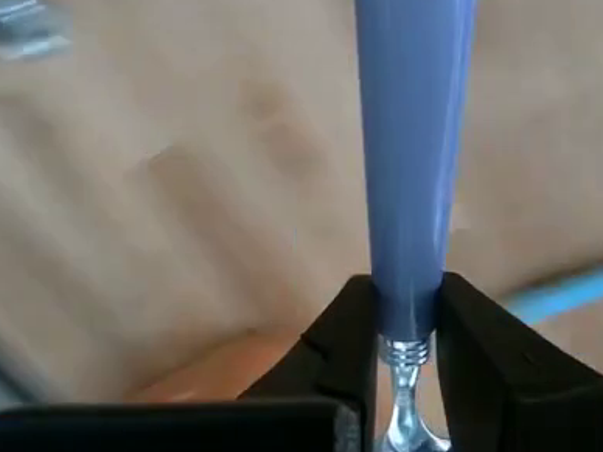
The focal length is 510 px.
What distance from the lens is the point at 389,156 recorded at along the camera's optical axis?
83mm

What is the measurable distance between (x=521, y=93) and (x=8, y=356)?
38.6cm

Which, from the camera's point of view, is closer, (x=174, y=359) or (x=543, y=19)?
(x=543, y=19)

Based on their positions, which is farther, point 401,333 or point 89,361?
point 89,361

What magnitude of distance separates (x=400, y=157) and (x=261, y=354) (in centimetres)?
22.8

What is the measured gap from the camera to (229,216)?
0.278 metres

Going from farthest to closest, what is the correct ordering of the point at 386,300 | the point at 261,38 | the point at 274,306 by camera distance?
the point at 274,306 > the point at 261,38 > the point at 386,300

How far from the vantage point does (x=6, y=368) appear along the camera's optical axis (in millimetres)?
397

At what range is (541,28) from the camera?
0.193 meters

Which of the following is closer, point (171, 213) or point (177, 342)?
point (171, 213)

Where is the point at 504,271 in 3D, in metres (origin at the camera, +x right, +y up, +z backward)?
(0.105, -0.023, -0.253)

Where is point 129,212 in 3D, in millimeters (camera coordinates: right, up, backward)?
(-95, 8, -293)

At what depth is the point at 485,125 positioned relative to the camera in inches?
8.58

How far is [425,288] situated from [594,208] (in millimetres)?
172

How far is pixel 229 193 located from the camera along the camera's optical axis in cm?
27.0

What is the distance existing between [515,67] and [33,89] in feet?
0.769

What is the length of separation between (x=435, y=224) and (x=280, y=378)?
0.140 ft

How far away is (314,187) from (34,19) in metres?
0.153

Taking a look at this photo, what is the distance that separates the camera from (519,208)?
0.234 metres

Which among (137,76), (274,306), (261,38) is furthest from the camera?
(274,306)

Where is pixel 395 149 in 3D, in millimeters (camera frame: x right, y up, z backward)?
(16, 13, -82)

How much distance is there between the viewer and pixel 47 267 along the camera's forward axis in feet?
1.088

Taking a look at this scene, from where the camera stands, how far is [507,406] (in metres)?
0.060
